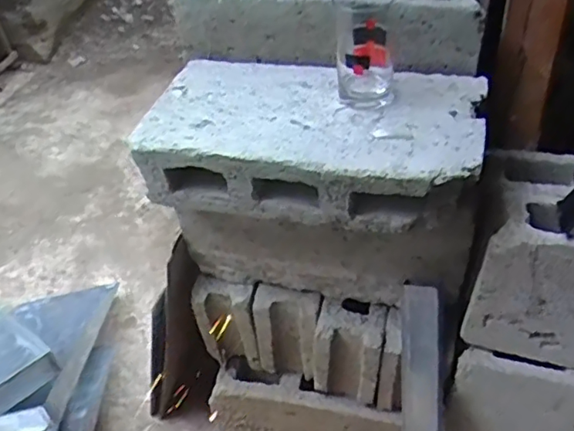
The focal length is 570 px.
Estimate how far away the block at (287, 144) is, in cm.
69.1
